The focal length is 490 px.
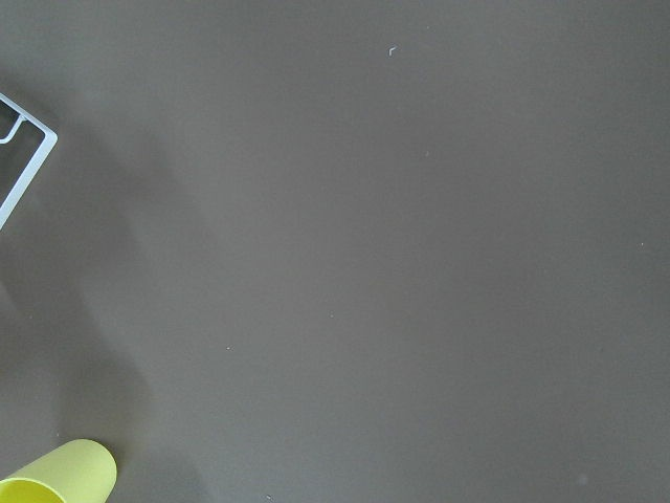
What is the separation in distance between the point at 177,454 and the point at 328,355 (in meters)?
0.153

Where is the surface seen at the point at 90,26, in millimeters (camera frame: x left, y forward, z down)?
(191, 379, -178)

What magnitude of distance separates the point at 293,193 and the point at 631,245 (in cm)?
26.9

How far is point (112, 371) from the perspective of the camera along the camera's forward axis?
15.89 inches

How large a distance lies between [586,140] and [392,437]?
0.282m

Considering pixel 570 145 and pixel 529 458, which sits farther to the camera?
pixel 529 458

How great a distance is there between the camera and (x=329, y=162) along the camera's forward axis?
38.3 centimetres

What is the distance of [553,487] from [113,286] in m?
0.398

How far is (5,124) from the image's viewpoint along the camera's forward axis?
38.2cm

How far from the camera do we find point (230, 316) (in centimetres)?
39.7

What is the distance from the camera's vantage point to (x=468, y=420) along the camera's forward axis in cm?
39.9

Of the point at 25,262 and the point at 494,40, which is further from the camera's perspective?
the point at 25,262

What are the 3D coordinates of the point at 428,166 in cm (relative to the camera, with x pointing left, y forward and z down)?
(-7.3, 38.1, -6.9)

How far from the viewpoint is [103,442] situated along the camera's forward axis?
1.343 ft

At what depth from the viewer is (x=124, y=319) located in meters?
0.399

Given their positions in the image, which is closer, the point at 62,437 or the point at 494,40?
the point at 494,40

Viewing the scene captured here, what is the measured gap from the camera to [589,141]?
37.6cm

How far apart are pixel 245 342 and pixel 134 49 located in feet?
0.809

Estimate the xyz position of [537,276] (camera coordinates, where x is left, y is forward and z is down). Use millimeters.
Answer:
(-160, 387, 17)

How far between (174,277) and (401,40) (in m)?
0.258

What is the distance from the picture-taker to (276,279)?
1.288 ft
